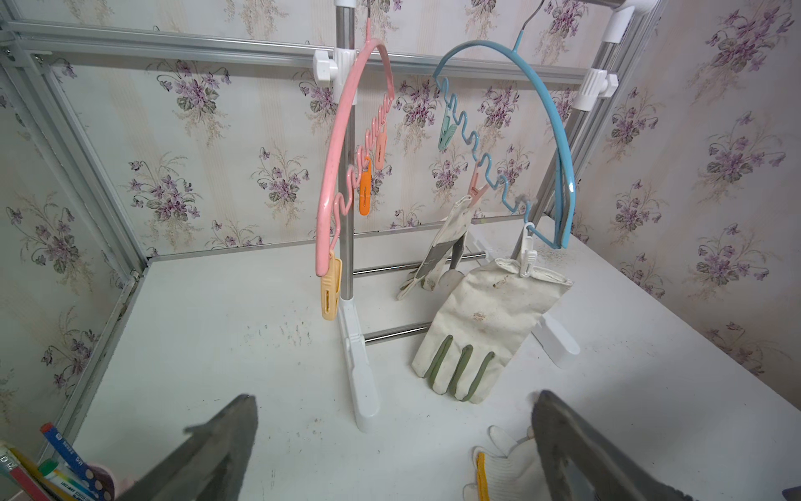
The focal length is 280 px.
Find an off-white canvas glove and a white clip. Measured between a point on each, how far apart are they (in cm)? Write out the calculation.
Off-white canvas glove: at (493, 308), depth: about 43.0 cm
White clip: at (527, 258), depth: about 37.2 cm
Gap in the image plane: about 7.8 cm
Depth gap = 43.0 - 37.2 = 5.8 cm
Total distance = sqrt(gap in the image plane^2 + depth gap^2) = sqrt(7.8^2 + 5.8^2) = 9.7 cm
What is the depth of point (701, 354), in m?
0.568
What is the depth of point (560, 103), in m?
0.780
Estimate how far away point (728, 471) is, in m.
0.409
